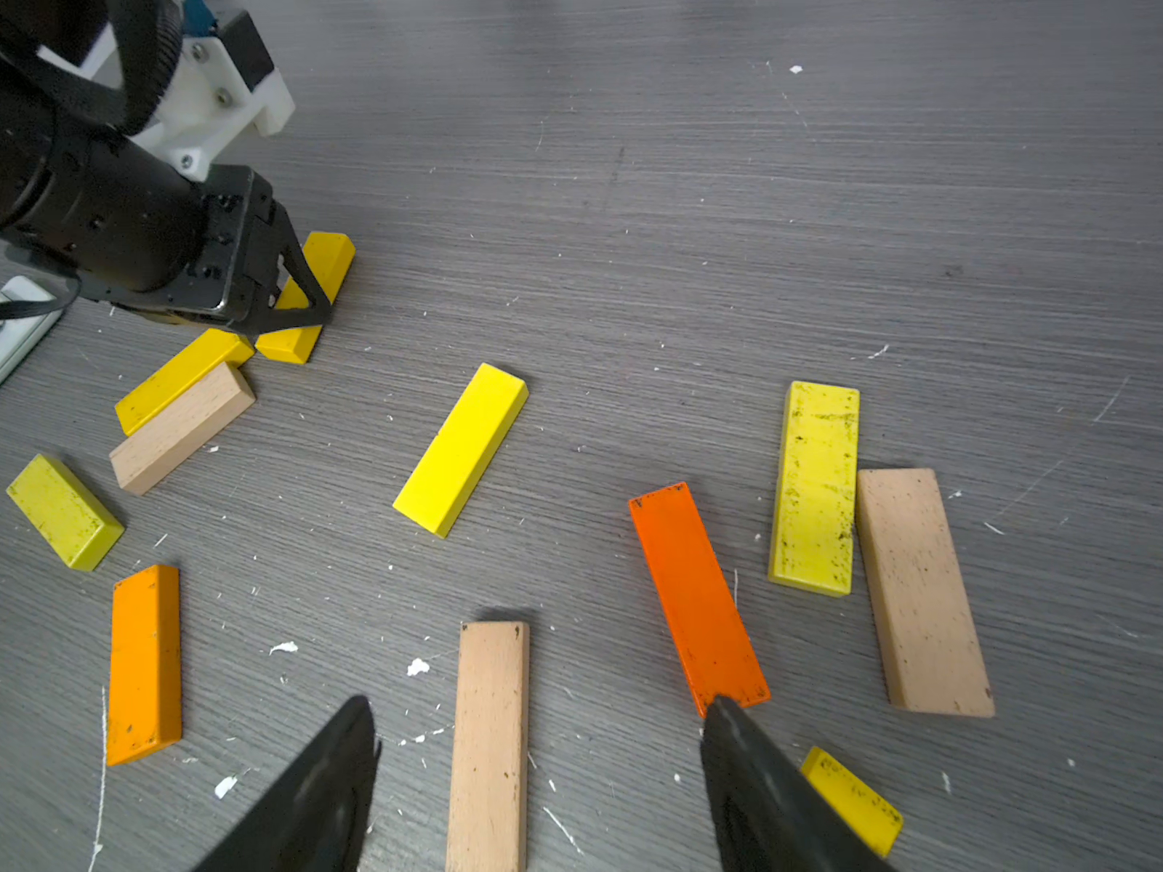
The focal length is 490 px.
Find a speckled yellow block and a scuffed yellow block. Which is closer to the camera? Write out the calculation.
Speckled yellow block: pixel (875, 822), depth ≈ 17.0 cm
Scuffed yellow block: pixel (813, 528), depth ≈ 20.8 cm
Compare the depths: 17.0 < 20.8
Closer to the camera: speckled yellow block
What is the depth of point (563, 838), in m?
0.198
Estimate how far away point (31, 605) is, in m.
0.303
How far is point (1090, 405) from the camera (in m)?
0.216
